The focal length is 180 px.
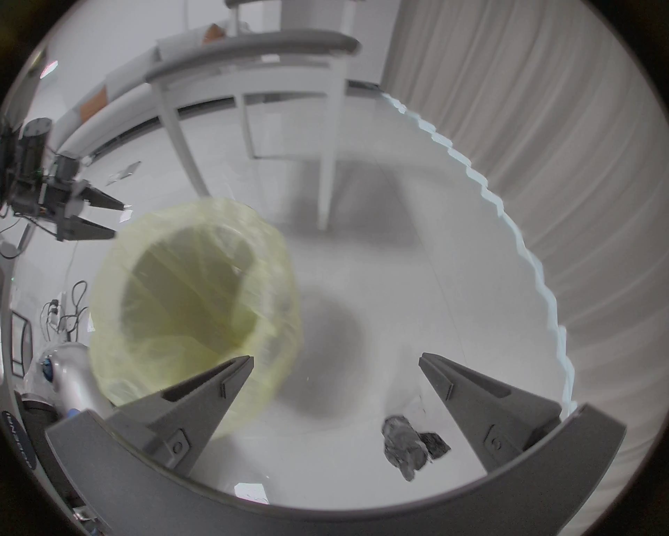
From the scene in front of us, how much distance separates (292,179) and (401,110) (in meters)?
1.584

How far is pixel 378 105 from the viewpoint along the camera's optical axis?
127.7cm

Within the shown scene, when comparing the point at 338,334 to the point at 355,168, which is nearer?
the point at 338,334

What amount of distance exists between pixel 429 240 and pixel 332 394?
1.752ft

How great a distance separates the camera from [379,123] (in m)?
1.024

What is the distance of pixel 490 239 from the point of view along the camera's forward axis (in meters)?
0.624

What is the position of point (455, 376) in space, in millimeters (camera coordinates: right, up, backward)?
(52, -46, -61)

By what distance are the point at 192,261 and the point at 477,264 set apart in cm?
79.7

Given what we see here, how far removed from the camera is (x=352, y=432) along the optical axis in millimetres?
304

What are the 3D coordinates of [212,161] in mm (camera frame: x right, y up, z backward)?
(-554, 482, -645)

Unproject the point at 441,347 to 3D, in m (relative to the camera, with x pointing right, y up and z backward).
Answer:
(0.281, -0.207, -0.407)

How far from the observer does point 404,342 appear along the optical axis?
1.334 ft

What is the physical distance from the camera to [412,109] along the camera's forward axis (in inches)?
47.11

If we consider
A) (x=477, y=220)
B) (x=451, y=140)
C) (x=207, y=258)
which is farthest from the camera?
(x=451, y=140)

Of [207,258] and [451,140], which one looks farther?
[451,140]

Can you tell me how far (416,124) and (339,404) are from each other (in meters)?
1.823

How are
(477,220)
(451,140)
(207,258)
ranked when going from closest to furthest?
(207,258) → (477,220) → (451,140)

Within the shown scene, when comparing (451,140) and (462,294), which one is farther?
(451,140)

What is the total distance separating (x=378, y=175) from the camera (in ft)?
2.268

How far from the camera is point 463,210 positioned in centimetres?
67.8

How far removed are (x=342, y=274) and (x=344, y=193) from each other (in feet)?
1.022

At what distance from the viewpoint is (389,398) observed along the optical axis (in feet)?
1.131

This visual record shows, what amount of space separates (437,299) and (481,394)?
48.9 centimetres
